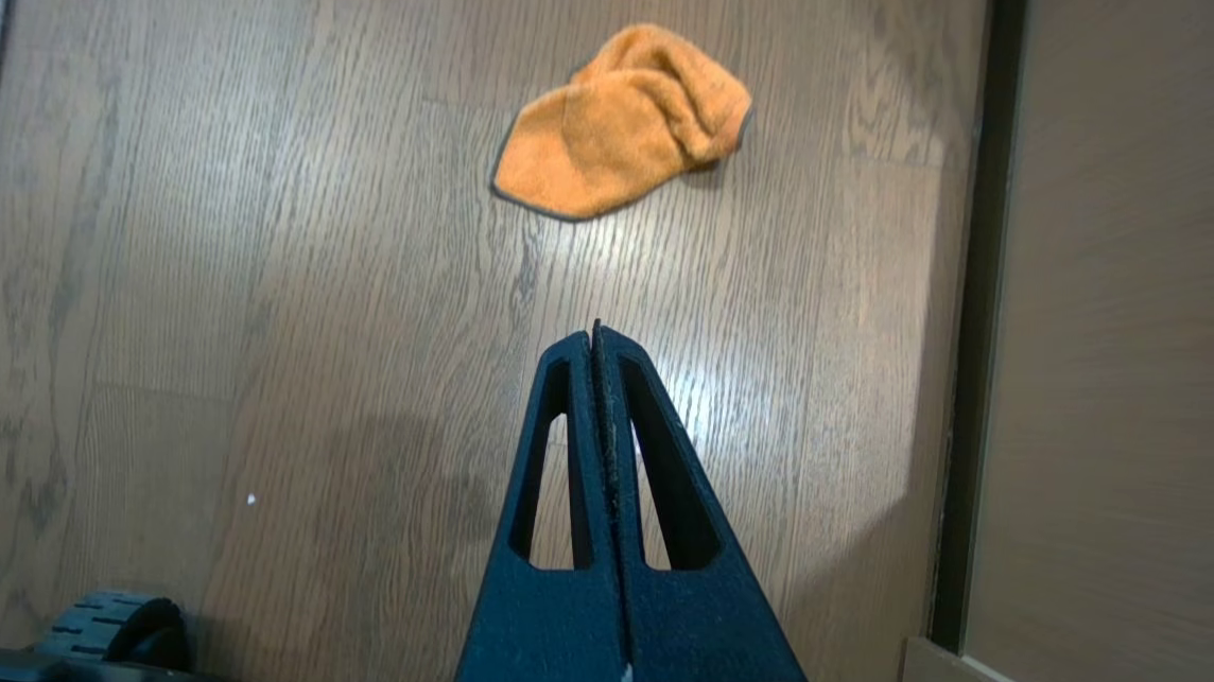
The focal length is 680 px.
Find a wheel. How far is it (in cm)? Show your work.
Position in the image: (122, 626)
Edge pixels: (56, 620), (187, 635)
Size in the image = √((187 - 56)² + (635 - 620)²) = 132 px
Actual size ≈ 10.3 cm
Depth = focal length × actual size / size in the image = 680 × 10.3 / 132 = 53.1 cm
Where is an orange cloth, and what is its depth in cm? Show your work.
Position in the image: (645, 117)
Edge pixels: (531, 207), (713, 62)
Size in the image = √((713 - 531)² + (207 - 62)²) = 233 px
Actual size ≈ 19.9 cm
Depth = focal length × actual size / size in the image = 680 × 19.9 / 233 = 58.1 cm
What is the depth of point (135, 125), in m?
0.621
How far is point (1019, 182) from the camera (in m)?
0.543
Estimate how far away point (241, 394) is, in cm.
60.2
